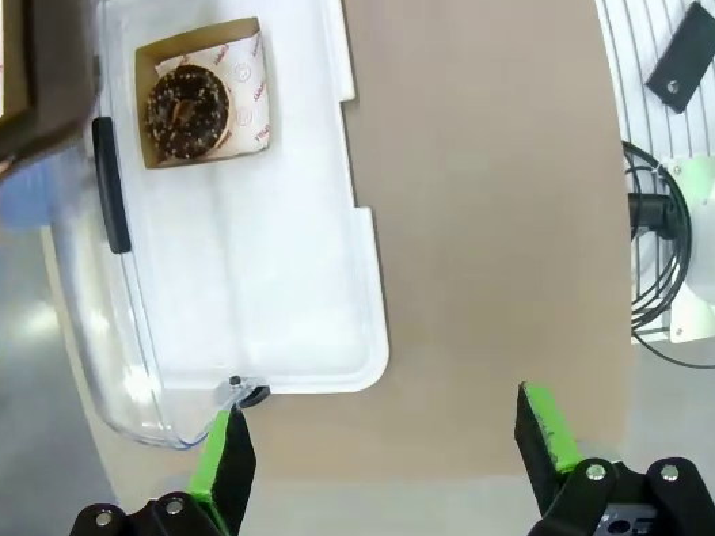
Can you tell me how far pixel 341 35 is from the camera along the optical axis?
410mm

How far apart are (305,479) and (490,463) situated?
21.4 cm

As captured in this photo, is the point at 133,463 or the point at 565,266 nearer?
the point at 565,266

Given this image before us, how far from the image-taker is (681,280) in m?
0.508

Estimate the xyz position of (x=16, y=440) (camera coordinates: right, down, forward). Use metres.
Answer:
(-1.685, 0.867, 1.928)

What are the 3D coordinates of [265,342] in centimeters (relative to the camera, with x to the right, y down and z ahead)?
(-9.5, 7.7, 49.7)

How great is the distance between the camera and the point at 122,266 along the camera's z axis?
1.038ft

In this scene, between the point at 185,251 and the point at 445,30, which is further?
the point at 185,251

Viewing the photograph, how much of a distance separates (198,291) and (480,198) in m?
0.302

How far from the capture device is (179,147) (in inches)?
17.76

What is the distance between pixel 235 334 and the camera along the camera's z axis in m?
0.503

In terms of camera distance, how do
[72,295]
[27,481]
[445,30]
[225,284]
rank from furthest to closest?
1. [27,481]
2. [225,284]
3. [445,30]
4. [72,295]

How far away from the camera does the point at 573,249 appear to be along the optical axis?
437 millimetres

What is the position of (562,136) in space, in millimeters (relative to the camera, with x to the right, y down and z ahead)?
(190, -121, 418)

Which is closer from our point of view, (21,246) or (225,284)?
(225,284)

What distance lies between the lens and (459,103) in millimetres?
430

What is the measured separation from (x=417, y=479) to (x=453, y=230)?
0.280m

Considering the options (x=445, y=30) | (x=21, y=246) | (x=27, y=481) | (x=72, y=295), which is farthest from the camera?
(x=27, y=481)

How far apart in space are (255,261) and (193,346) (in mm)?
126

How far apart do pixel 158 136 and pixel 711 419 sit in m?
1.483

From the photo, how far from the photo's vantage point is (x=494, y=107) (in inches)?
16.71

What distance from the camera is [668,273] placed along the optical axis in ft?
1.723

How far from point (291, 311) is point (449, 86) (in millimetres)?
267
